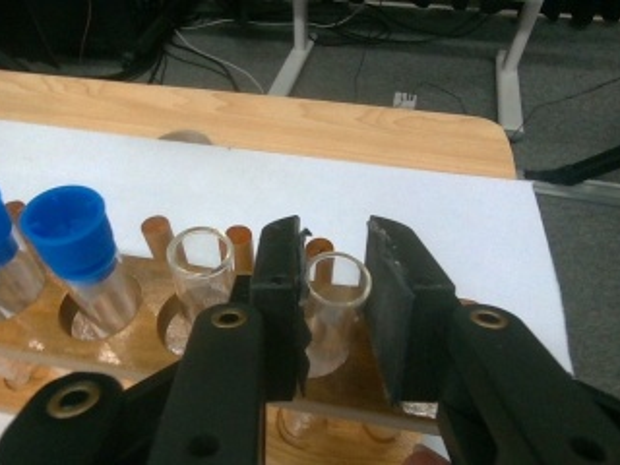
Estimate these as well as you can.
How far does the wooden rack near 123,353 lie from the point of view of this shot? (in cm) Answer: It's about 11 cm away.
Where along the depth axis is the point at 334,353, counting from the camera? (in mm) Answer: Depth: 87 mm.
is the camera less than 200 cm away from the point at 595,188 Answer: yes
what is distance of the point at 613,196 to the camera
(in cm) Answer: The camera is 115 cm from the point at 613,196.
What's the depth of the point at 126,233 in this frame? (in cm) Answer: Close to 24 cm.
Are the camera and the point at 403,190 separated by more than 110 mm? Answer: yes
